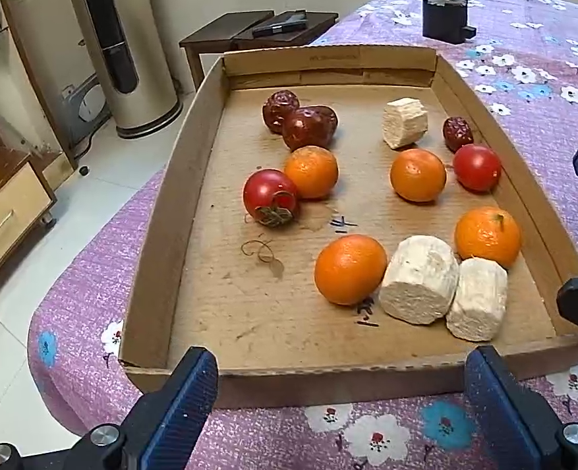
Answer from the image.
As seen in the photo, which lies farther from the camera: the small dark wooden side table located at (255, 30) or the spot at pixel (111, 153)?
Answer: the spot at pixel (111, 153)
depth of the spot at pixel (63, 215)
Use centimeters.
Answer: 161.3 centimeters
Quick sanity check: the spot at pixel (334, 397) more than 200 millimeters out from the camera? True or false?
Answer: false
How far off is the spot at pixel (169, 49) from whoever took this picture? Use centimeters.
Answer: 197.5 centimeters
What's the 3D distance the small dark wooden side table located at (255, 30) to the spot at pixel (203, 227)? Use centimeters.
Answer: 131.5 centimeters
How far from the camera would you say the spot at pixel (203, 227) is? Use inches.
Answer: 9.4 inches
